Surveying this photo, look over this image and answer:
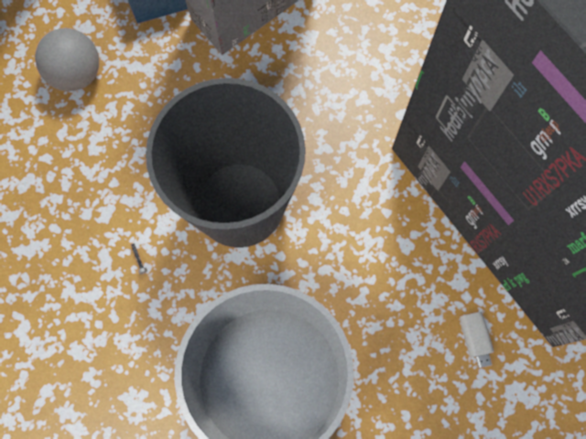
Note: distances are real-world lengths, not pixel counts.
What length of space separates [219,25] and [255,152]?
0.08 m

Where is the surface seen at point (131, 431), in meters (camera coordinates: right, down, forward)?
(-0.095, 0.125, 0.432)

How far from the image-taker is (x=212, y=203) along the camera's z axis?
463 millimetres

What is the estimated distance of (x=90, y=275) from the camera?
17.94 inches

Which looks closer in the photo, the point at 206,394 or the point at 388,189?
the point at 206,394

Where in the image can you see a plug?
(477,338)

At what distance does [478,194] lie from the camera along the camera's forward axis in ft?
1.30

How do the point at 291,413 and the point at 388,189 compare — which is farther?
the point at 388,189

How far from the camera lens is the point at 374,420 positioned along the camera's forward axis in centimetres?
43.3

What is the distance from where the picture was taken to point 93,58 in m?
0.46

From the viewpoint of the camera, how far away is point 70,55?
1.484 ft

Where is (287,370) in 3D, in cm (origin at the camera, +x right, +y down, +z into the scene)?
(-0.3, 9.0, 43.7)

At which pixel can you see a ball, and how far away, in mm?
[67,59], 452 mm

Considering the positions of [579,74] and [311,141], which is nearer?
[579,74]

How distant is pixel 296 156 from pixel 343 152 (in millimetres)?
97

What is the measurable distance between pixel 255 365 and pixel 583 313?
0.19 meters

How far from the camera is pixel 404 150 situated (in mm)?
456

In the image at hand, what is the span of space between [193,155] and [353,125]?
0.370 feet

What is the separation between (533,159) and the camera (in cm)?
32.2
